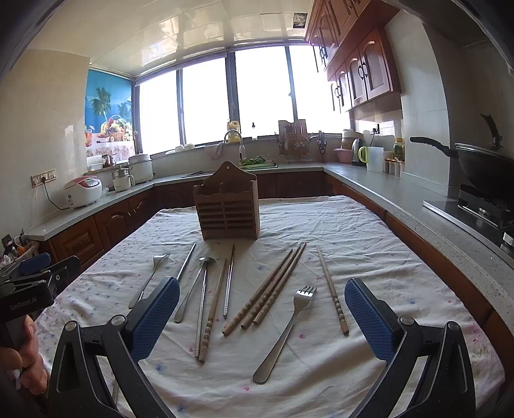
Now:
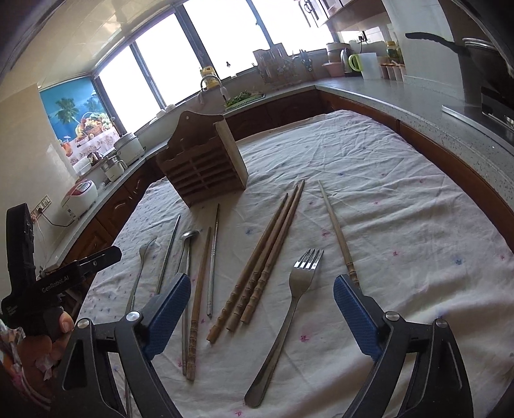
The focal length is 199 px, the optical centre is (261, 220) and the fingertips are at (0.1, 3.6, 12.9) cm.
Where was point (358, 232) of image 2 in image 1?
[342, 280]
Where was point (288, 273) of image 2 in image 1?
[291, 297]
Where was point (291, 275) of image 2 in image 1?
[295, 297]
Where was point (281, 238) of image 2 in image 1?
[287, 275]
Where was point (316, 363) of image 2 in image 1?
[310, 352]
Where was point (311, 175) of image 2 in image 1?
[311, 240]
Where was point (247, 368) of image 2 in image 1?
[255, 354]
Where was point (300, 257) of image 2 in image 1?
[300, 289]
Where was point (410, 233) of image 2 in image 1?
[378, 284]
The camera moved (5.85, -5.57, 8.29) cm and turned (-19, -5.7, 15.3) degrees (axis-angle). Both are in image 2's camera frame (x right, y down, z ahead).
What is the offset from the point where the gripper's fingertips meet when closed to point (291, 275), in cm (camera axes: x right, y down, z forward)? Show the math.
Match in image 1: (295, 297)
Lens distortion: small
Corrected for the turn = (295, 297) rotated by (19, 5.7, -15.3) degrees = (323, 216)
Shift in y = 216 - 275 = -59 px
Pixels from centre = 216 - 220 = -4 px
Depth = (focal length * move down - pixels from centre * move ahead) / shift = (199 * (-5.57) - (-4) * 8.29) / (-59) = (-1108.43 - (-33.16)) / (-59) = -1075.27 / (-59) = 18.2 cm
Right of the camera ~ 2.9 cm
Down from the camera ~ 5.2 cm
From the fingertips = (right, down, depth) - fingertips = (2.9, 5.2, 18.2) - (0.1, 3.6, 12.9) = (2.8, 1.6, 5.3) cm
Is that point where the fingertips would close? no
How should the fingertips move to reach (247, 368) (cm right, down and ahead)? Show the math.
Match in image 1: (255, 354)
Lens distortion: too large to triangulate
Estimated depth ~ 14.1 cm
Right of the camera ~ -1.2 cm
Down from the camera ~ 13.2 cm
From the fingertips = (right, down, depth) - fingertips = (-1.2, 13.2, 14.1) - (0.1, 3.6, 12.9) = (-1.3, 9.6, 1.2) cm
Is that point where the fingertips would close? no
